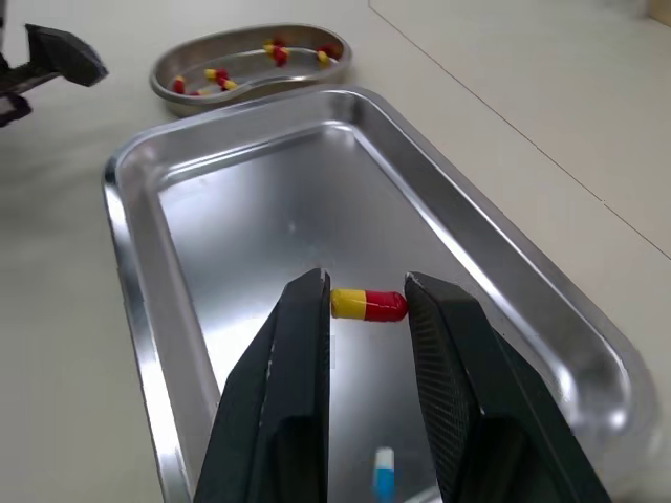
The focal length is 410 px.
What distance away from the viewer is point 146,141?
0.280m

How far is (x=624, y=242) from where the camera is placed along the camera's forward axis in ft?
0.883

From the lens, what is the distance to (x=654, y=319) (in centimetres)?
23.4

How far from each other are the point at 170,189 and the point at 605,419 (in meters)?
0.287

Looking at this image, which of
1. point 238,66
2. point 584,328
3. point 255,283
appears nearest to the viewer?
point 584,328

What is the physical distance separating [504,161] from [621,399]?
0.647 ft

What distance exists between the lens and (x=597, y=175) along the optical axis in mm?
311

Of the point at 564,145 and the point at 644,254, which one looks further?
the point at 564,145

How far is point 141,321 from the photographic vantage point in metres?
0.198

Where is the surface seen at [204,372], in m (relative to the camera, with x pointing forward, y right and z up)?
(0.206, -0.066, -0.060)

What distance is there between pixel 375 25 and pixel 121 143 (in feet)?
1.026

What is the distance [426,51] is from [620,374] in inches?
14.46

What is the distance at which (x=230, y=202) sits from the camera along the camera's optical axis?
0.930ft

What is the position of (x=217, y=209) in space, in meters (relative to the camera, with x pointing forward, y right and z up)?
(0.279, -0.081, 0.030)

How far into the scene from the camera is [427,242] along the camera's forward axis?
0.258 m

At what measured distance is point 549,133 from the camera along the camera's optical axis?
1.128 ft

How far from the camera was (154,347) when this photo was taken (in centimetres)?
18.9

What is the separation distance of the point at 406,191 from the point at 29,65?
0.254 metres

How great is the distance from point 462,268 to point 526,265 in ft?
0.125

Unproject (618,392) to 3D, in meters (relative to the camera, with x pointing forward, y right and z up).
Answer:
(0.178, 0.123, -0.061)

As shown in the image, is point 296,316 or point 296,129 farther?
point 296,129

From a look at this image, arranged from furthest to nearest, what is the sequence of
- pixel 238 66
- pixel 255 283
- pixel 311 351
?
pixel 238 66 → pixel 255 283 → pixel 311 351

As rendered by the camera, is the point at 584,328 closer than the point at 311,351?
No
